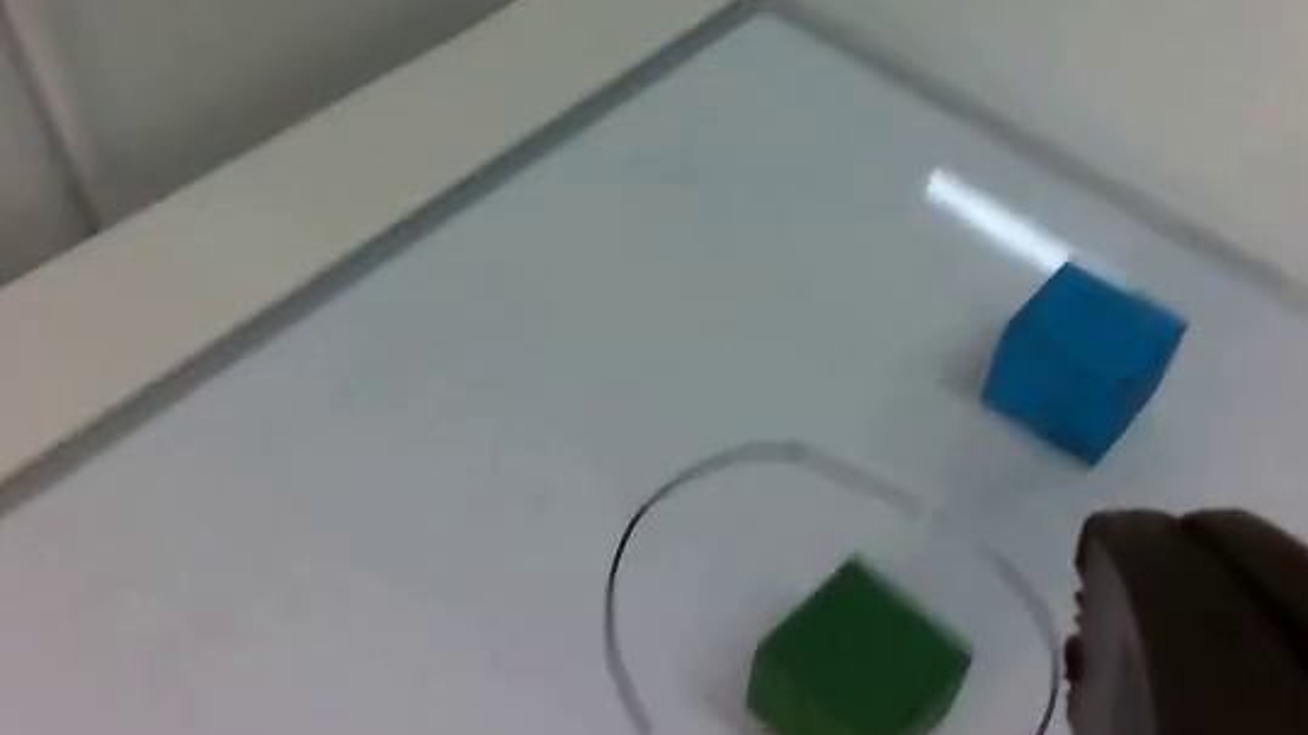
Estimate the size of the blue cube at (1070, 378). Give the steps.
True size ≈ 6.4 cm
Opposite edges: (1041, 438), (1117, 286)
Apparent size = √((1117 − 1041)² + (438 − 286)²) = 170 px
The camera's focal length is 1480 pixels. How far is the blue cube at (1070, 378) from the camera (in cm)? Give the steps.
Distance from the camera = focal length × true size ÷ apparent size = 1480 × 6.4 ÷ 170 = 55.7 cm
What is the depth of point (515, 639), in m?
0.52
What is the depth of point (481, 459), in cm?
56.6
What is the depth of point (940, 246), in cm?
64.0
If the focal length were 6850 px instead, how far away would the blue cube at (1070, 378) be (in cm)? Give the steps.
Distance from the camera = focal length × true size ÷ apparent size = 6850 × 6.4 ÷ 170 = 257.9 cm
